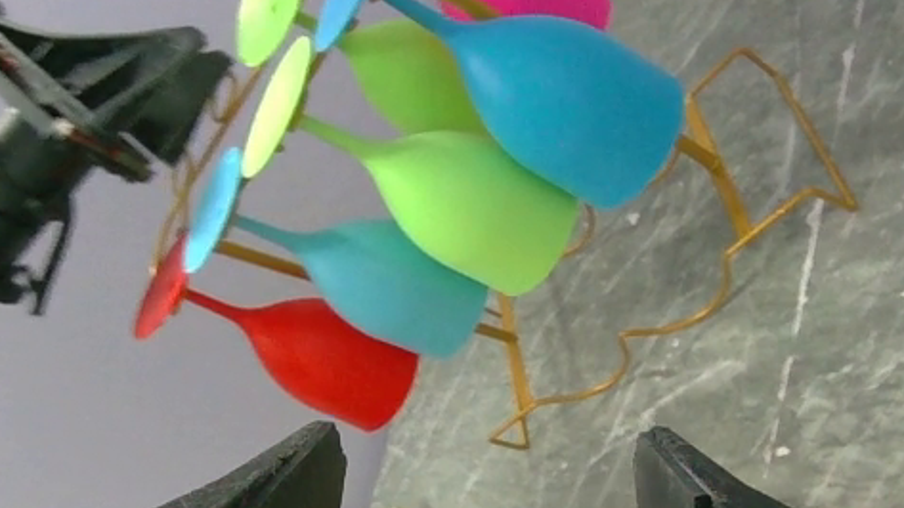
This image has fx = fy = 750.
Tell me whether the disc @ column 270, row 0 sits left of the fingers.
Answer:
Yes
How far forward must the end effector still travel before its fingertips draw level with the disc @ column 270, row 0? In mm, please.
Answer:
341
